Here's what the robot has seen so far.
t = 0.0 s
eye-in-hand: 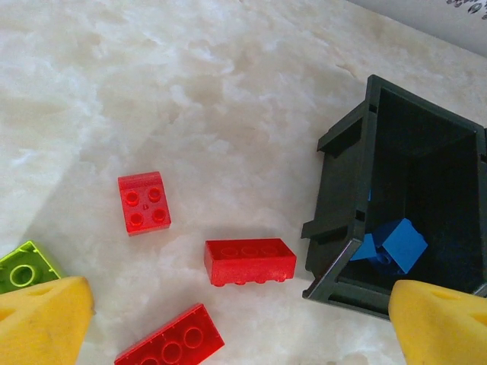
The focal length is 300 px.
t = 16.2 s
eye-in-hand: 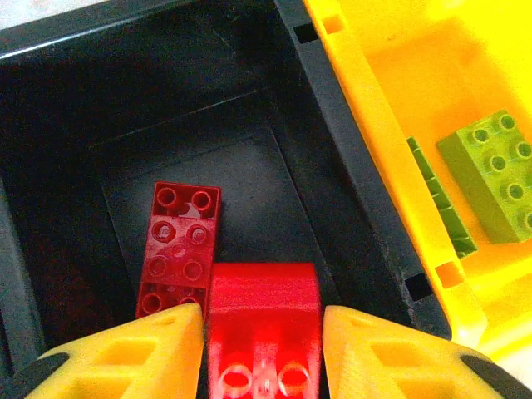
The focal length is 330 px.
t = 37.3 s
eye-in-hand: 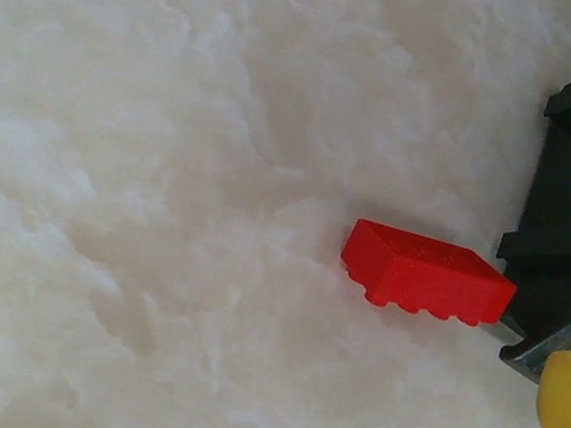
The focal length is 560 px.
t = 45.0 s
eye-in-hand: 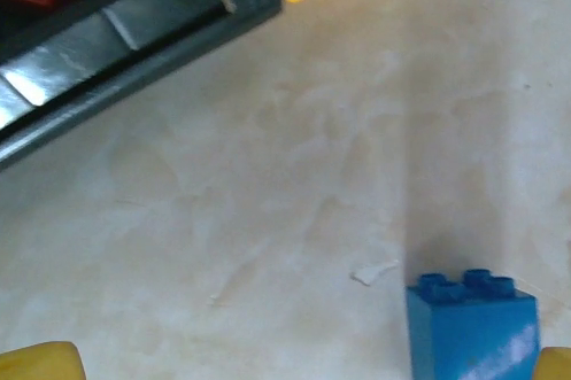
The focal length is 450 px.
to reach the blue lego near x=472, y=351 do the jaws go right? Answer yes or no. Yes.
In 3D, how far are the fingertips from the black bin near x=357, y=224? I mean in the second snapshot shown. 1.8 inches.
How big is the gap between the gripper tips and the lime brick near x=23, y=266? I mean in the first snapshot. 6.5 inches.
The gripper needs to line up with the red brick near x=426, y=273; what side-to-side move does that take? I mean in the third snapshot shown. 2.4 inches to the right.
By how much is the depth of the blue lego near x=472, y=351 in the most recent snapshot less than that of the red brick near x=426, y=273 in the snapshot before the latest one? 3.1 inches.
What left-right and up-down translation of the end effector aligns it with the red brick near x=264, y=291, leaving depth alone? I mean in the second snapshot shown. 0.0 inches to the right, 0.6 inches up.
